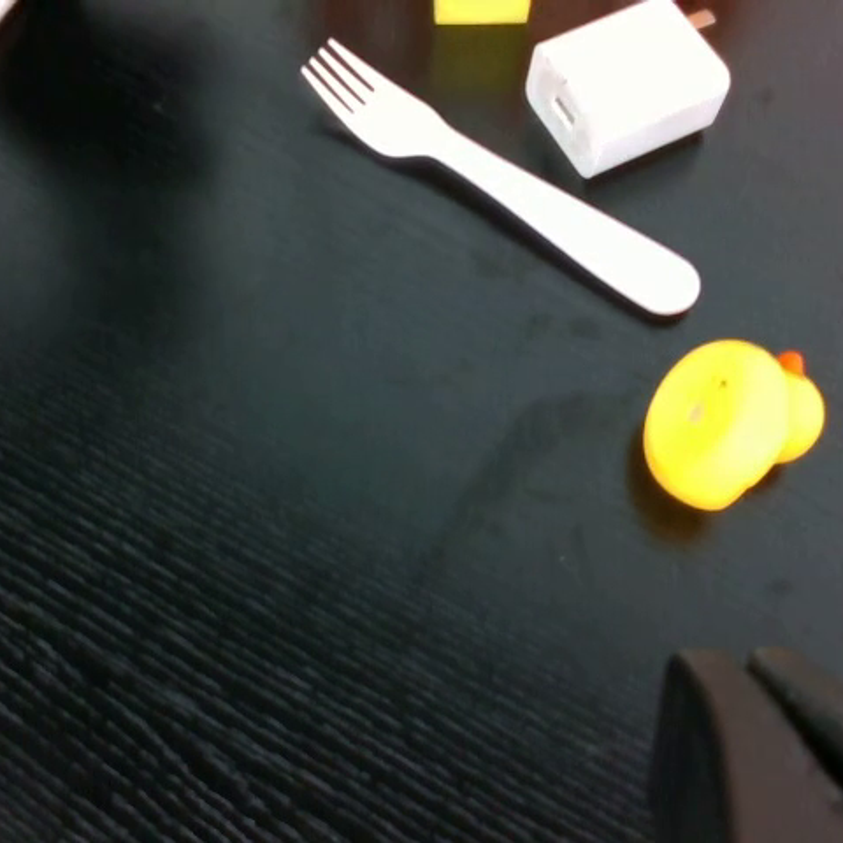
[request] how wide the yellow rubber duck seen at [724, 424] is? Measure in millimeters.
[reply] approximately 40mm
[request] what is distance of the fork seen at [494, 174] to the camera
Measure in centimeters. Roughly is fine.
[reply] approximately 37cm
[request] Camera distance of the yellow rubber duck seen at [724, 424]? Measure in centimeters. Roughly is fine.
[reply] approximately 30cm
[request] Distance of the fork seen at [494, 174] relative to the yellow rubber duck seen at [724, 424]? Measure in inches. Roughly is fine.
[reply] approximately 5in
